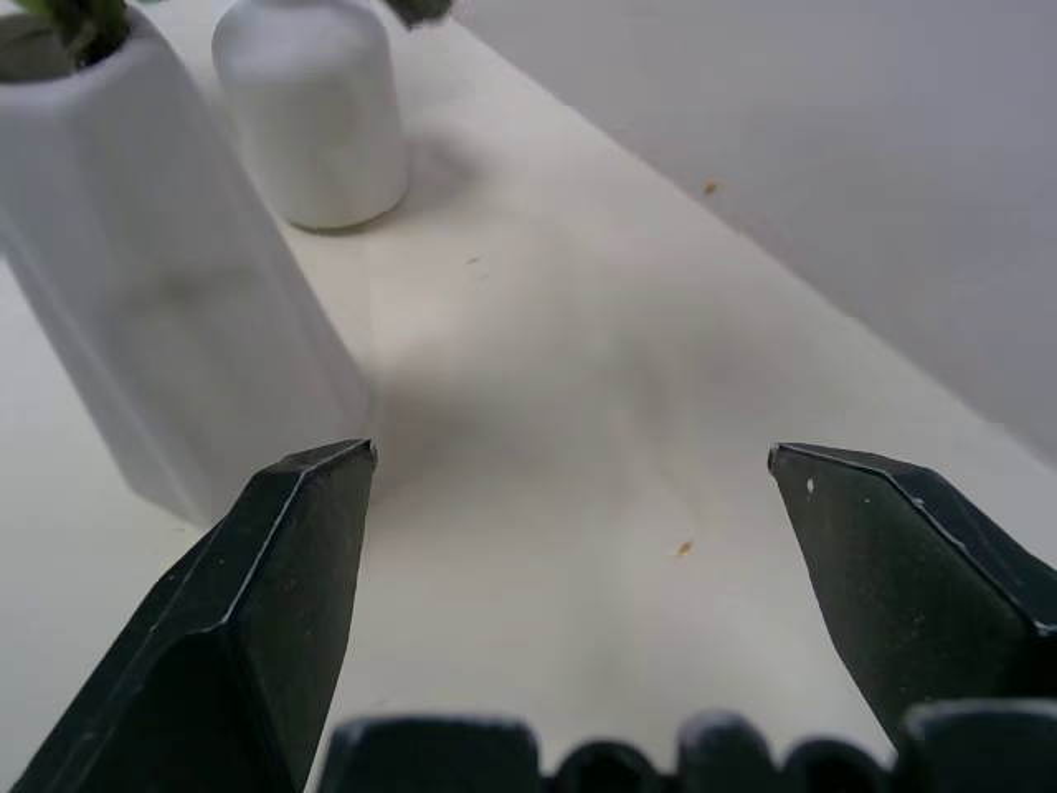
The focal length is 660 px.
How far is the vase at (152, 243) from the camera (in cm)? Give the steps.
Real size ≈ 5.5 cm
Edges: (35, 311), (252, 187)
Apparent size = √((252 − 35)² + (311 − 187)²) = 250 px
Depth = focal length × real size / apparent size = 660 × 5.5 / 250 = 14.5 cm
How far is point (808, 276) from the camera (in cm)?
30.1
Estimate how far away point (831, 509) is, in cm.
8.5
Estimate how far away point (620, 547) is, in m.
0.215
